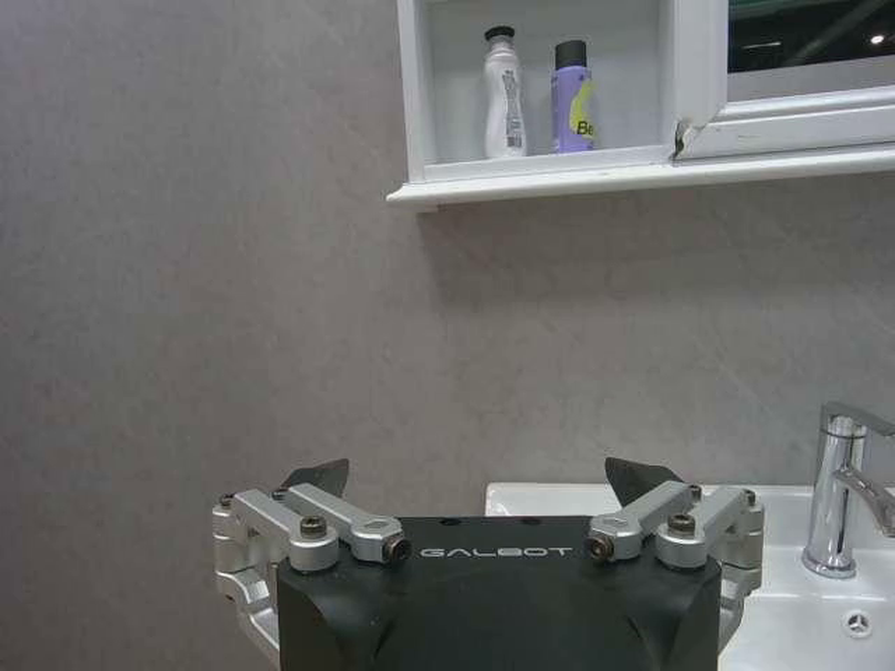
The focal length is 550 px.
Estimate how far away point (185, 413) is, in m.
0.81
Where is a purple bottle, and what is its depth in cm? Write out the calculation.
Location: (574, 84)
Edges: (573, 41), (573, 151)
Span in pixels = 151 - 41 = 110 px
Actual span: about 11.8 cm
Distance = focal length * actual span / span in pixels = 550 * 11.8 / 110 = 59.0 cm
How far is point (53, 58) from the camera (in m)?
0.76
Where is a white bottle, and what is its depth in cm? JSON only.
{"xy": [505, 129], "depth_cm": 59.6}
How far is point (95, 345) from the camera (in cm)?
82.4
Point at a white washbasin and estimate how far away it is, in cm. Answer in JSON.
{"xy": [806, 621], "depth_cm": 56.7}
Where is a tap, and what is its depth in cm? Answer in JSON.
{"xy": [841, 482], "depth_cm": 56.7}
